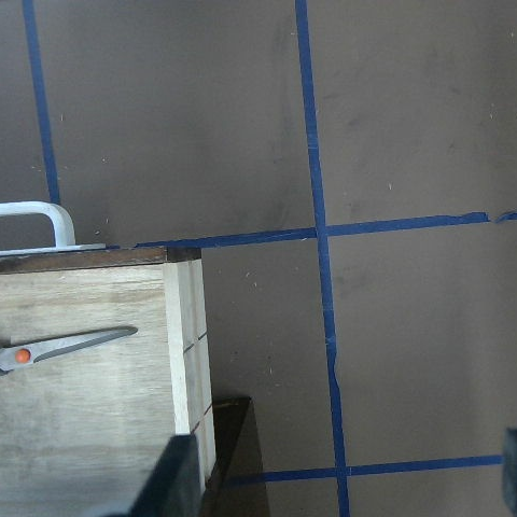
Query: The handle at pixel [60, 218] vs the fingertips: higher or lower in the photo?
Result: Higher
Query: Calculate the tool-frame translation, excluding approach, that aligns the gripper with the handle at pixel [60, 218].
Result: 17.3 centimeters left; 6.8 centimeters up
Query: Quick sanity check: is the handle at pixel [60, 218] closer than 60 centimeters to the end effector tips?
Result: Yes
